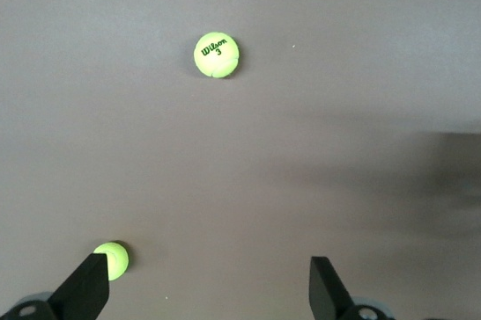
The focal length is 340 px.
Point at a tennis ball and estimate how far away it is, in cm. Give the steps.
Location: (215, 53)
Edges: (216, 32), (216, 77)
Size in the image = 77 − 32 = 45 px
Real size ≈ 6.7 cm
Depth = focal length × real size / size in the image = 340 × 6.7 / 45 = 50.6 cm
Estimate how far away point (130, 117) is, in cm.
59.3
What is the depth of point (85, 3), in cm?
55.4
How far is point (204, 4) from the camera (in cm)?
54.2
